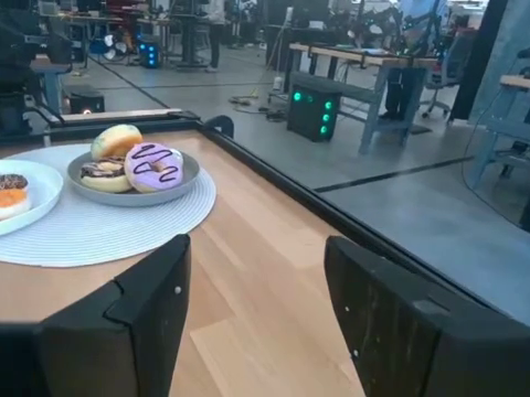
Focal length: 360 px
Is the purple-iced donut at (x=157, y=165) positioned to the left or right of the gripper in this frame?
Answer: left
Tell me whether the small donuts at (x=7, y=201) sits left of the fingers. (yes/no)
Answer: yes
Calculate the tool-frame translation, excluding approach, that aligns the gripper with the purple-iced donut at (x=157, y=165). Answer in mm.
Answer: 104 millimeters to the left; 80 millimeters down
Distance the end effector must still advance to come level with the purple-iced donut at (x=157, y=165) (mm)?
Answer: 388 millimeters
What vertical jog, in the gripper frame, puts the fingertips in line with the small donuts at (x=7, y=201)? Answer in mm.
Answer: 99 millimeters down
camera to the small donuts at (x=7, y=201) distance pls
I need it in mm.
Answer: 424 millimeters
